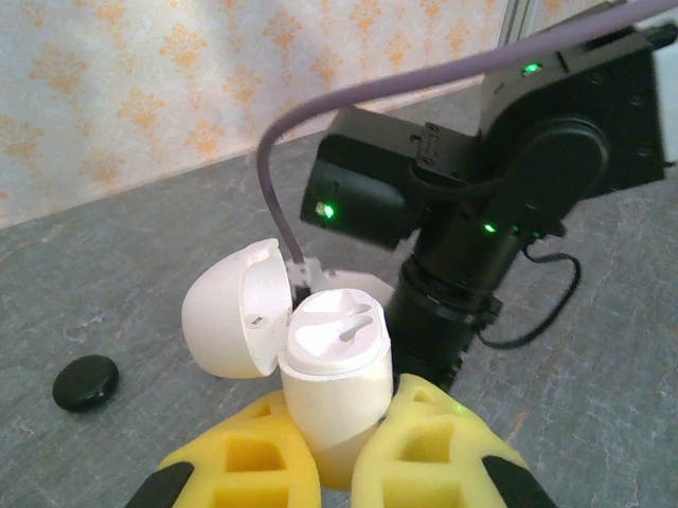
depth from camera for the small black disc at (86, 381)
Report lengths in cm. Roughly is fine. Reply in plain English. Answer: 34 cm.
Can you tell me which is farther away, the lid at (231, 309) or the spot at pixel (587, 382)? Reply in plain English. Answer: Looks like the spot at pixel (587, 382).
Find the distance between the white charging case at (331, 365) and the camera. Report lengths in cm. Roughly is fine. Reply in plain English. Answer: That's 7 cm.
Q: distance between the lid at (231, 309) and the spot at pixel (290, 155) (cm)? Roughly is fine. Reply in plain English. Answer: Estimated: 60 cm.
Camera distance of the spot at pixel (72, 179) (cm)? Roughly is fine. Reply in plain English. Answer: Approximately 54 cm.
